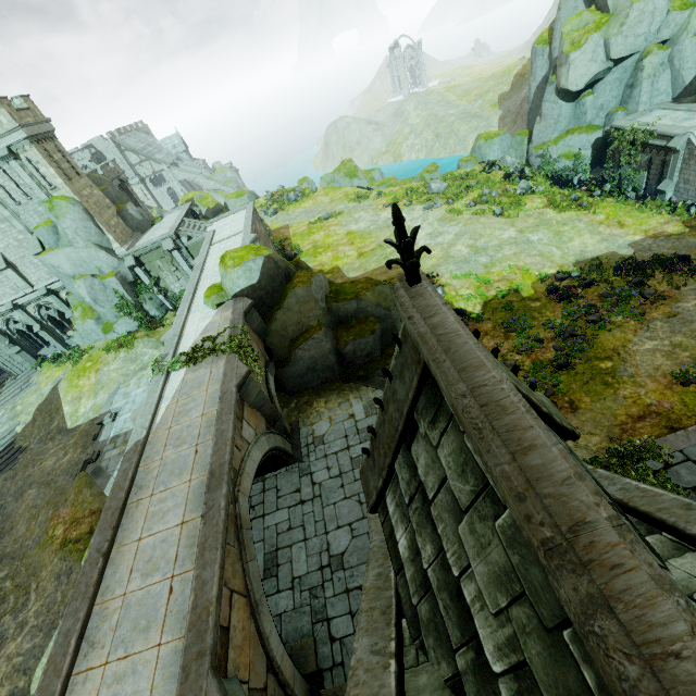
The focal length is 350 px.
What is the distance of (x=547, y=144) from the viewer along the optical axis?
2692 cm

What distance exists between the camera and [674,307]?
16.0m

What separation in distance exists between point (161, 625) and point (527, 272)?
22.5 metres

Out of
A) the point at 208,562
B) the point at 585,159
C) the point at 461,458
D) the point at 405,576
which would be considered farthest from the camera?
the point at 585,159

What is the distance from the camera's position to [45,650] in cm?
1455

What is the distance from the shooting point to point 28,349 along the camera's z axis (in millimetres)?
31891

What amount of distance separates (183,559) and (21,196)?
3011 centimetres

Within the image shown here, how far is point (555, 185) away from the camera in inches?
1049

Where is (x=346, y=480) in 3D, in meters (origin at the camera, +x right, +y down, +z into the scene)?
(-0.07, 5.34, 14.07)

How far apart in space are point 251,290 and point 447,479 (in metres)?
15.9

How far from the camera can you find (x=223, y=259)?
17.9 metres

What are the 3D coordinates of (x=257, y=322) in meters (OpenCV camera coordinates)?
(-4.59, -1.29, 17.61)

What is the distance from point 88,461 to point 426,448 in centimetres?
2344

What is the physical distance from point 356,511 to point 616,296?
16.5 meters

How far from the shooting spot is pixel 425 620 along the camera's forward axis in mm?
3822

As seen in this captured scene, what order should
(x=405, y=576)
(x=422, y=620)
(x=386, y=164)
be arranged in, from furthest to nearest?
(x=386, y=164) > (x=405, y=576) > (x=422, y=620)

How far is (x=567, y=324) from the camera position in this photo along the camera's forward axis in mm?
17375

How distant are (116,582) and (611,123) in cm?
3479

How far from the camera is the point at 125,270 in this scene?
28.2 m

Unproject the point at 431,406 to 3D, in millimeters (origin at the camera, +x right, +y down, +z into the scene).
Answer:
(890, 622, 3723)

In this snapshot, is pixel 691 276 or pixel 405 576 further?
pixel 691 276

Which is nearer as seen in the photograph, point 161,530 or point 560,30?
point 161,530

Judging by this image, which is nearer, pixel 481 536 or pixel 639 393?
pixel 481 536
